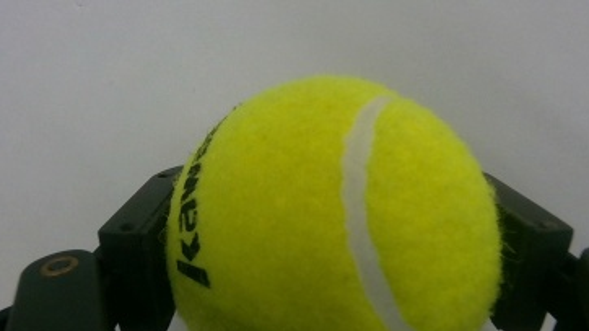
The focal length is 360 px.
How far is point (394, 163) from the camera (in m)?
0.06
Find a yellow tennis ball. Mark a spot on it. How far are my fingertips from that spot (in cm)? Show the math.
Where the fingertips would meet: pixel (320, 216), depth ≈ 11.2 cm
Yellow tennis ball: pixel (332, 251), depth ≈ 5.7 cm
Forward = object depth − fingertip depth = 5.7 − 11.2 = -5.5 cm
Right of the fingertips ≈ -0.2 cm
Down from the fingertips ≈ 0.2 cm
Distance = √(forward² + right² + down²) = √((-5.5)² + (-0.2)² + 0.2²) = 5.5 cm
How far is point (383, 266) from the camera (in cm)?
5.7
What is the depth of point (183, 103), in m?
0.12
